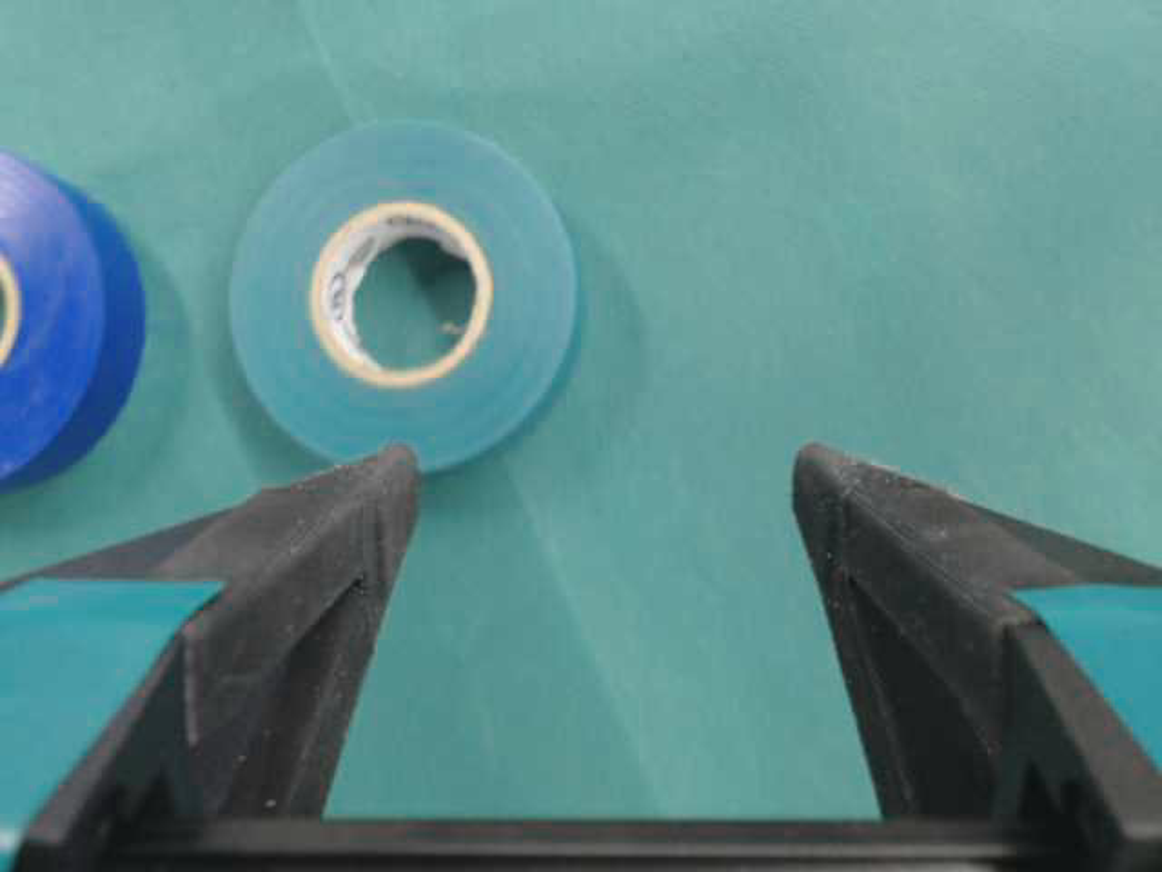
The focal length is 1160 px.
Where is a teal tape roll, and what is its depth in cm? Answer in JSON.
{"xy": [376, 186], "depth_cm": 23.5}
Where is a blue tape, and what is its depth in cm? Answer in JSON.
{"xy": [69, 364], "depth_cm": 23.9}
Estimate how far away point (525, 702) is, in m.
0.241
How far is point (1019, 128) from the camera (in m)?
0.238
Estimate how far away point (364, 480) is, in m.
0.141
